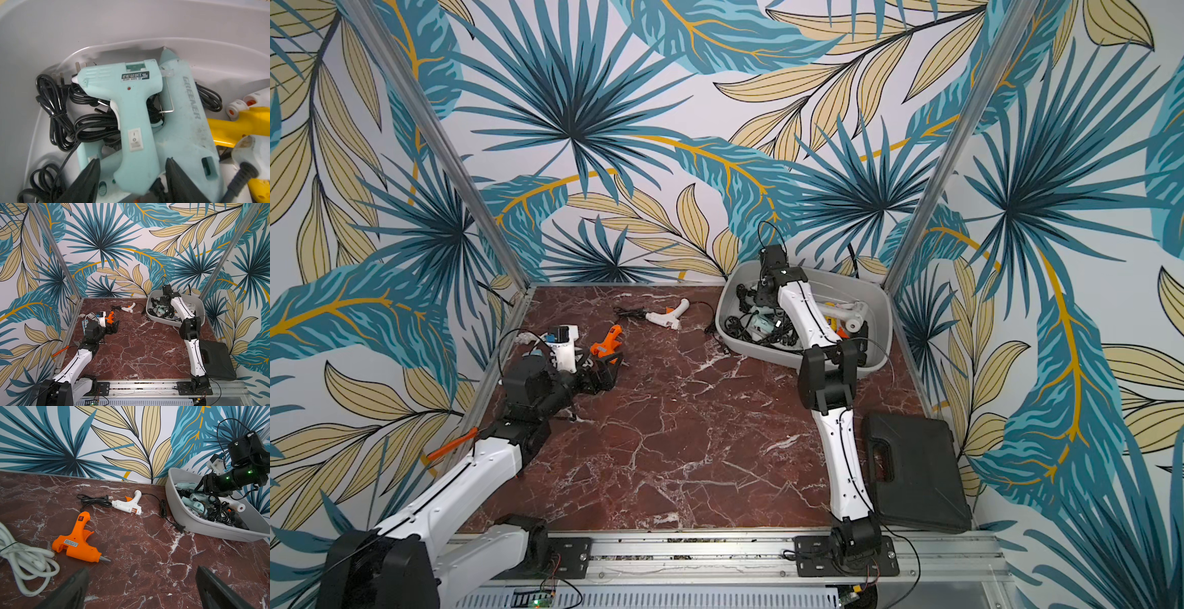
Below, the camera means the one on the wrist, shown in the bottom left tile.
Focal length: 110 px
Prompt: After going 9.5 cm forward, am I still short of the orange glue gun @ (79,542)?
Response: Yes.

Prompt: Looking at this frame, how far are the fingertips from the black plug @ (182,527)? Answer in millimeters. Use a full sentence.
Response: From the fingertips, the distance to the black plug @ (182,527) comes to 345 mm.

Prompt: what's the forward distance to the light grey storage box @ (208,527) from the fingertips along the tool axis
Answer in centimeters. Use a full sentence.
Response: The fingertips would come level with the light grey storage box @ (208,527) after a forward move of 25.0 cm.

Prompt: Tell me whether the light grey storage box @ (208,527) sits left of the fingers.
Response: No.

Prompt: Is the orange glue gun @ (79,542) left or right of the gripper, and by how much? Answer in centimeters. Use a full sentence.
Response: The left-right offset of the orange glue gun @ (79,542) with respect to the end effector is 14.4 cm left.

